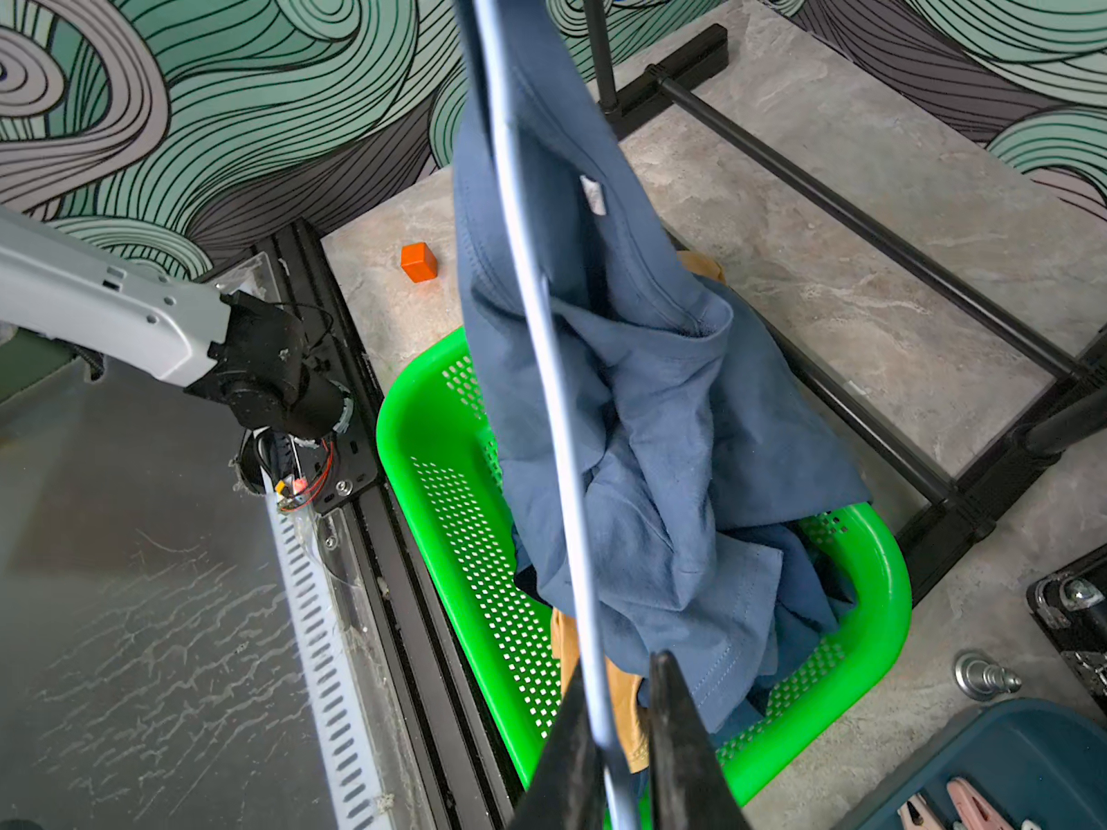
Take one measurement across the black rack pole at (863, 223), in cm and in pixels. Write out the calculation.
True span ≈ 56.8 cm
Endpoints: (647, 70), (1081, 379)
Apparent span = √((1081 - 647)² + (379 - 70)²) = 533 px
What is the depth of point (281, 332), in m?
0.406
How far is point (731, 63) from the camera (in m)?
0.654
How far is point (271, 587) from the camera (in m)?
0.448
